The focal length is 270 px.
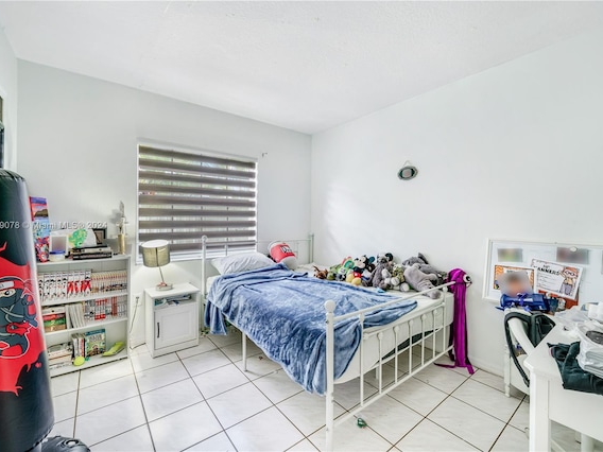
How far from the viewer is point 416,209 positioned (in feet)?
9.47

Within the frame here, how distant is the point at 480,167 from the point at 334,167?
1881 mm

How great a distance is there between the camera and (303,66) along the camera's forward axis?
2.36m

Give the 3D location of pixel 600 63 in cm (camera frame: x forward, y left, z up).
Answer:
(181, -209, 114)

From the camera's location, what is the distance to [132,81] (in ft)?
8.97

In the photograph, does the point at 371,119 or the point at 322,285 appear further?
the point at 371,119

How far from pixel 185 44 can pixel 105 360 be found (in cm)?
283

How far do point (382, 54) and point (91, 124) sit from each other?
276 cm

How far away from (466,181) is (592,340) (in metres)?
1.87

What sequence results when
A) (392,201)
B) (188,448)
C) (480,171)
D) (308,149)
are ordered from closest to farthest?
(188,448) → (480,171) → (392,201) → (308,149)

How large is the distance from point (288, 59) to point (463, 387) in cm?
305

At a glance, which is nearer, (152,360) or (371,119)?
(152,360)

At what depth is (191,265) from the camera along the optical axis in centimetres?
321

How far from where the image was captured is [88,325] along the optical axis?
250cm

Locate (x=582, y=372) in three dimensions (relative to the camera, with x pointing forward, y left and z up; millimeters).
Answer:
(835, -906, -474)

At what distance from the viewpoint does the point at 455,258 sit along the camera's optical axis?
2.58 m

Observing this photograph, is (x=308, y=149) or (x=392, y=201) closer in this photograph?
(x=392, y=201)

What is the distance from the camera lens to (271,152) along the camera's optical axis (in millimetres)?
3831

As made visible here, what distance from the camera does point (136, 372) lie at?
2.40 m

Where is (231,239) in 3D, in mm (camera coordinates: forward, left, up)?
(3529, 891, -171)

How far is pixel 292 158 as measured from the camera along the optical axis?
4.05 m

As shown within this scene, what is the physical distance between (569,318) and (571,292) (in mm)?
785

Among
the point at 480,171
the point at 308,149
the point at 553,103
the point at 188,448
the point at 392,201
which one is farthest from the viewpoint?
the point at 308,149
